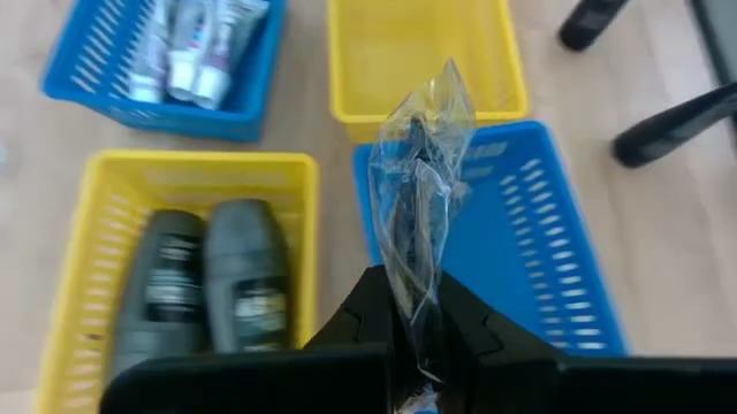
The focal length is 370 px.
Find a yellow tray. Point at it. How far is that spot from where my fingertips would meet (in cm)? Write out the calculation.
Where the fingertips would meet: pixel (406, 276), depth ≈ 11.0 cm
Yellow tray: pixel (395, 38), depth ≈ 28.9 cm
Forward = object depth - fingertip depth = 28.9 - 11.0 = 17.9 cm
Right of the fingertips ≈ 0.9 cm
Down from the fingertips ≈ -15.3 cm
Total distance = √(forward² + right² + down²) = √(17.9² + 0.9² + (-15.3)²) = 23.6 cm
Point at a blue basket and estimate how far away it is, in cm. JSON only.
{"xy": [518, 257], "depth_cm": 24.2}
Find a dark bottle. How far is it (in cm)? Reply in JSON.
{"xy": [643, 144], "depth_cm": 25.0}
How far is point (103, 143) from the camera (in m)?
0.246
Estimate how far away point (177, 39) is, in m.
0.249
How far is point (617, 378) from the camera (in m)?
0.035
